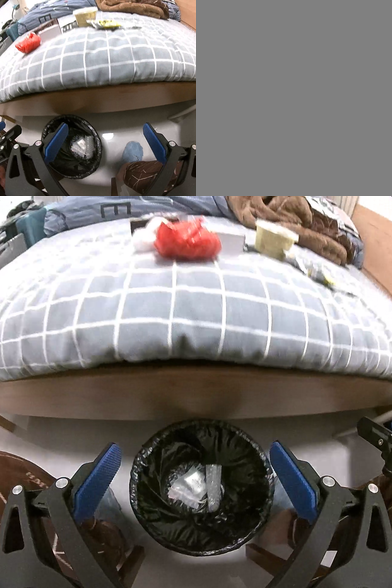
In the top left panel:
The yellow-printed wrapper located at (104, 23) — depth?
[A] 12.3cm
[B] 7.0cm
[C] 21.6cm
[C]
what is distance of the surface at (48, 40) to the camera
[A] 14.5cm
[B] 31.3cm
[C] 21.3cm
[C]
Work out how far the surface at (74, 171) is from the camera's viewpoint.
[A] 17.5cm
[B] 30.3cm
[B]
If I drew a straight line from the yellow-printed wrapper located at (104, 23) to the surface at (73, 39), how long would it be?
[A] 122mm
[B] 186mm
[A]
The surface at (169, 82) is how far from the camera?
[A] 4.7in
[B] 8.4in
[B]
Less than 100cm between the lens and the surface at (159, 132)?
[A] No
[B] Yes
[B]
